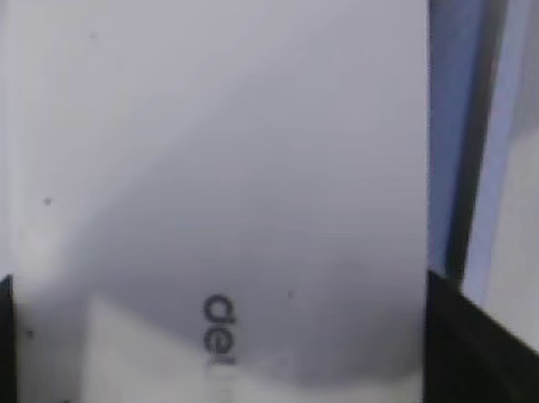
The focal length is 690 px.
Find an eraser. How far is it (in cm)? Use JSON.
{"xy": [217, 182], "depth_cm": 9.9}
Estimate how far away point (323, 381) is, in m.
0.101
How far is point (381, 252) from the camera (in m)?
0.100
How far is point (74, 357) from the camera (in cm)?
10.1
